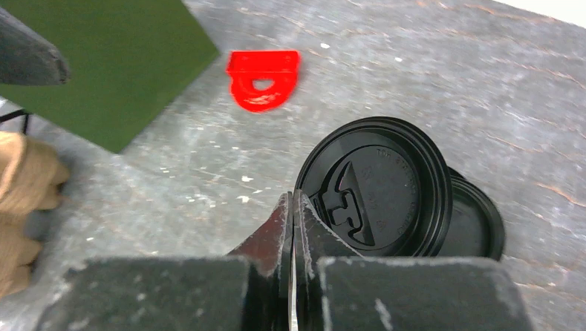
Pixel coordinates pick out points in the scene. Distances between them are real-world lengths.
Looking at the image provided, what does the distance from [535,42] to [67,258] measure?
624 mm

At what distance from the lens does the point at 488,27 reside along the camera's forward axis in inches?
14.46

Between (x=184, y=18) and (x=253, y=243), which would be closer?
(x=253, y=243)

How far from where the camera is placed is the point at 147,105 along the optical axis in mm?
443

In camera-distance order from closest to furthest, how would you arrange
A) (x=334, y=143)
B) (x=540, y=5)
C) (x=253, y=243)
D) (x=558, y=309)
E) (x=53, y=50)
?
(x=253, y=243)
(x=53, y=50)
(x=334, y=143)
(x=558, y=309)
(x=540, y=5)

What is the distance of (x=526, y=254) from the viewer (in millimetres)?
282

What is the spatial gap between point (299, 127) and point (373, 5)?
0.198 metres

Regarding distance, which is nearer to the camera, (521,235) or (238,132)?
(521,235)

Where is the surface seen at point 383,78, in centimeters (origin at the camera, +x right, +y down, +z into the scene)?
(10.9, -10.5, 38.3)

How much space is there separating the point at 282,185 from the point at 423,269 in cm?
34.0

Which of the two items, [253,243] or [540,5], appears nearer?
[253,243]

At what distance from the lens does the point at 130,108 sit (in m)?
0.428

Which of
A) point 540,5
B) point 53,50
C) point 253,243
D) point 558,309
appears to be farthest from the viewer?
point 540,5

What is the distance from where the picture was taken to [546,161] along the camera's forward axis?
302mm

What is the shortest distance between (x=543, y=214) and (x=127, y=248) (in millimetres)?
454

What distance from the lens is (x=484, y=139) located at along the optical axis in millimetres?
326

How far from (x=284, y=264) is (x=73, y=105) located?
15.99 inches

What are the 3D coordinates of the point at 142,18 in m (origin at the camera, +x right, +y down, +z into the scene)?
(-0.172, -0.169, 0.366)

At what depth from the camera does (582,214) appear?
28.0cm

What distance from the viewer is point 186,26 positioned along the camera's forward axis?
40.8 centimetres

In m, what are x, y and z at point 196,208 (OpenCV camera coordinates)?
(-0.118, 0.052, 0.393)

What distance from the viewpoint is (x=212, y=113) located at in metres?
0.438

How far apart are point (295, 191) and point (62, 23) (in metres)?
0.326
